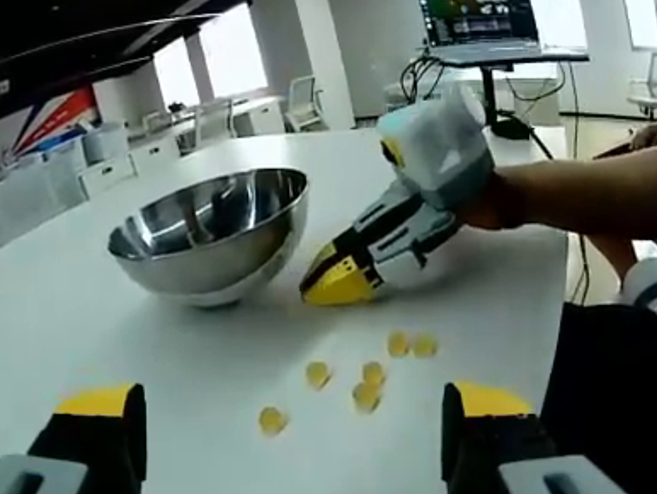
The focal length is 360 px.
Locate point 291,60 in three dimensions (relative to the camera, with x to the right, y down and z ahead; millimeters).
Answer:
(-424, -2309, 4032)

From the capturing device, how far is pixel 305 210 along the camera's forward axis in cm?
30.5

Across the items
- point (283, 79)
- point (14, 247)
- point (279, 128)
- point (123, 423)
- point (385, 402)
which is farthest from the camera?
point (283, 79)

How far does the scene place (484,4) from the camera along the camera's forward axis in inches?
29.27

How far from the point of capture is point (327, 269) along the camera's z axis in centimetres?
28.8

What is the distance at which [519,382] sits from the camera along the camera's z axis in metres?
0.191

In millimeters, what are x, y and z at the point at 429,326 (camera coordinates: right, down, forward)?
(76, 59, 257)

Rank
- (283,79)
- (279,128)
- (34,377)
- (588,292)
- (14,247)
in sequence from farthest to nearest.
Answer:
1. (283,79)
2. (279,128)
3. (588,292)
4. (14,247)
5. (34,377)

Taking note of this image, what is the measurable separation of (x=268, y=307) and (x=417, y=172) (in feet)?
0.568

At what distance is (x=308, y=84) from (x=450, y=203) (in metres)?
3.552

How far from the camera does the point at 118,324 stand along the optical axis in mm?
325

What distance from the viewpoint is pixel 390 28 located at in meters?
4.017

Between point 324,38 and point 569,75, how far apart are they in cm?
305.7

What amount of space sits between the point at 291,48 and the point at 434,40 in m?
3.725

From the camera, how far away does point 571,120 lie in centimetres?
324.4

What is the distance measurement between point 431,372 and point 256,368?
0.405 feet

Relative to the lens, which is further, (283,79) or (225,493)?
(283,79)

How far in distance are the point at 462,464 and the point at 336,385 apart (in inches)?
6.09

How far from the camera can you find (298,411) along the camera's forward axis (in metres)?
0.210

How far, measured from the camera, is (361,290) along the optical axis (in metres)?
0.276

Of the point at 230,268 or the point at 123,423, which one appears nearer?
the point at 123,423

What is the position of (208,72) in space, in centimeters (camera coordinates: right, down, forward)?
(-195.7, -287.6, 521.3)

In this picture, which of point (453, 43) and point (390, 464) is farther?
point (453, 43)
